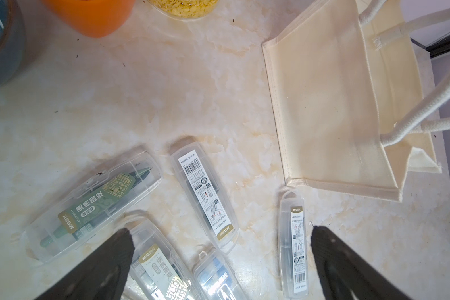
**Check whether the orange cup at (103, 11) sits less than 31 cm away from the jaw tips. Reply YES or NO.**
YES.

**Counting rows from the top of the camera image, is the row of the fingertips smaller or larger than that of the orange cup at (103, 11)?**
Larger.

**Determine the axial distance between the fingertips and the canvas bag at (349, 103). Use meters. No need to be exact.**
0.14 m.

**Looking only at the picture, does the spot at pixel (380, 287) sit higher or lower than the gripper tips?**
Lower.

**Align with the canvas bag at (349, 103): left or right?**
Right.

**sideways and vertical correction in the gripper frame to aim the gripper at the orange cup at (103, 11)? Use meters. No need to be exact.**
0.12 m left; 0.10 m up.

